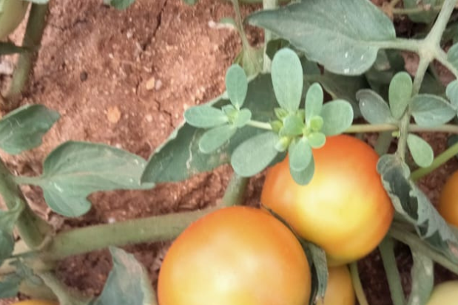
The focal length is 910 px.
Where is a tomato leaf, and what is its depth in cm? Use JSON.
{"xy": [86, 175], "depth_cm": 37.6}
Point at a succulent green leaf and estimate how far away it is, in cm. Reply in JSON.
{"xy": [287, 79], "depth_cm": 32.3}
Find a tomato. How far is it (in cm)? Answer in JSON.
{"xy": [233, 283], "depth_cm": 34.6}
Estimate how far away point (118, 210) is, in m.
0.456
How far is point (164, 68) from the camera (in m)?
0.454
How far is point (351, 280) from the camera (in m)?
0.420
